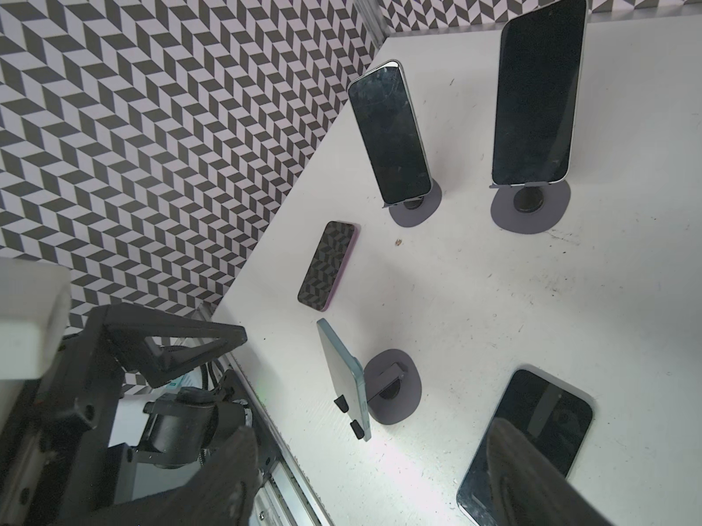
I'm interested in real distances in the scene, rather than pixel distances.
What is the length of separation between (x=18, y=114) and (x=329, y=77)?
53.9cm

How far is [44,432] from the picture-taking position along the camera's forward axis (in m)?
0.137

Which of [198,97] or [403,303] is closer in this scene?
[403,303]

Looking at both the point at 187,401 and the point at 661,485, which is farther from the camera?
the point at 187,401

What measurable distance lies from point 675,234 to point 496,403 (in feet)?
0.758

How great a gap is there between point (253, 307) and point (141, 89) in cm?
39.2

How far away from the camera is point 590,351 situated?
26.9 centimetres

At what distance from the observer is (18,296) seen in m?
0.101

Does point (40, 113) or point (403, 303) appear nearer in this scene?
point (403, 303)

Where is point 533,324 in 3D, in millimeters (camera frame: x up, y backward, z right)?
(-62, -305, 197)

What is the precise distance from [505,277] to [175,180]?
599 millimetres

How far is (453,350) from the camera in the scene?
340mm

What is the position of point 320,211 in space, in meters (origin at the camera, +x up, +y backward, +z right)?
(0.093, -0.579, -0.054)

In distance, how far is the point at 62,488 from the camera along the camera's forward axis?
131 mm

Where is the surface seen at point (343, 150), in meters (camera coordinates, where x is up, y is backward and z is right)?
(0.216, -0.613, -0.010)

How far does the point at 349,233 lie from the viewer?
49.9cm

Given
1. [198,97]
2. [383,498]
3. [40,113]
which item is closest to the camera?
[383,498]

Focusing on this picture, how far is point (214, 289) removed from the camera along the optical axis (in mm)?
717

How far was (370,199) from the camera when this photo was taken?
20.27 inches

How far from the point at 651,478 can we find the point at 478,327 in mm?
176

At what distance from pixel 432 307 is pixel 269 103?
21.00 inches

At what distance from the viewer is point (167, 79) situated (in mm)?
523

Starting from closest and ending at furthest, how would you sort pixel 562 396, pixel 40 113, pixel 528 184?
pixel 562 396
pixel 528 184
pixel 40 113
